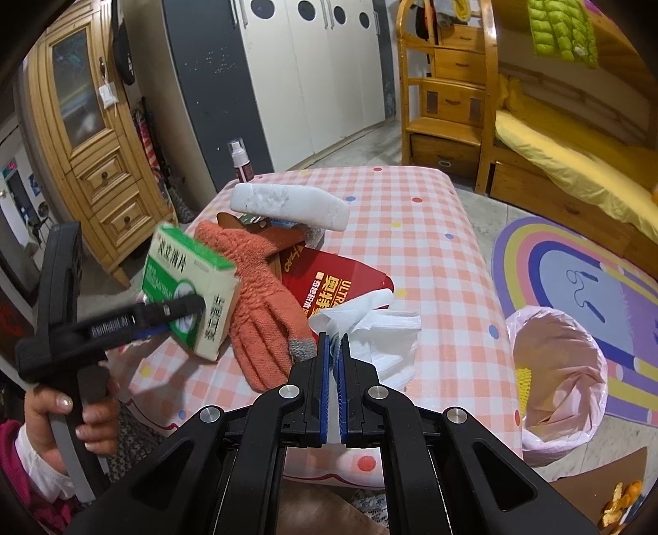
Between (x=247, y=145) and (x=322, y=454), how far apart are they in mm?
1341

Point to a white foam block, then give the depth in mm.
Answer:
[287, 203], 200 mm

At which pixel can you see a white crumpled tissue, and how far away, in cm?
(370, 329), 12.8 cm

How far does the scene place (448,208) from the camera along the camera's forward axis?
331mm

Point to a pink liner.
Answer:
[554,370]

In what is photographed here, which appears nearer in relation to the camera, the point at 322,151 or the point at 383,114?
the point at 322,151

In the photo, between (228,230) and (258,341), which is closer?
(258,341)

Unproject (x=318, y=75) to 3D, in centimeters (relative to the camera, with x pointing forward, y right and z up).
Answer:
(126.0, -9.1, 134.0)

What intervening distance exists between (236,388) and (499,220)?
1.211m

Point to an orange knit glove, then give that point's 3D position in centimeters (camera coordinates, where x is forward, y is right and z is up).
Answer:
[263, 309], at (20.2, -5.6, -2.4)

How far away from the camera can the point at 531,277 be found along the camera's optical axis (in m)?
0.724

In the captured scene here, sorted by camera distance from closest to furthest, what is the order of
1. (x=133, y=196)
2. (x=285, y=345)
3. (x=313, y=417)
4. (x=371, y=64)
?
(x=313, y=417) → (x=285, y=345) → (x=133, y=196) → (x=371, y=64)

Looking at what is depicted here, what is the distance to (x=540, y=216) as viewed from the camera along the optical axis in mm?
951

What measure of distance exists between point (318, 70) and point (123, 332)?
1.789 metres

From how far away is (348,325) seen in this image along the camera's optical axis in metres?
0.127

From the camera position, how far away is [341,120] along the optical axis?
1.644 metres

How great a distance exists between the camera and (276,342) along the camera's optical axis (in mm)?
188

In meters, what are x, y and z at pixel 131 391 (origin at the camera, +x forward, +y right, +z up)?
(0.188, -0.214, -0.119)

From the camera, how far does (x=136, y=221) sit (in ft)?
3.025

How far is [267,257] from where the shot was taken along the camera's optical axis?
22.4 cm

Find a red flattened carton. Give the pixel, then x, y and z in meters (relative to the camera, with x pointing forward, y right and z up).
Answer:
(329, 275), at (0.215, -0.003, 0.004)

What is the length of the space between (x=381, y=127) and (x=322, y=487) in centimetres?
262.4

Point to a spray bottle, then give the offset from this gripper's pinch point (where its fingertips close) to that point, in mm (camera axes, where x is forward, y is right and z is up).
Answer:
[241,161], offset (316, -183, 274)
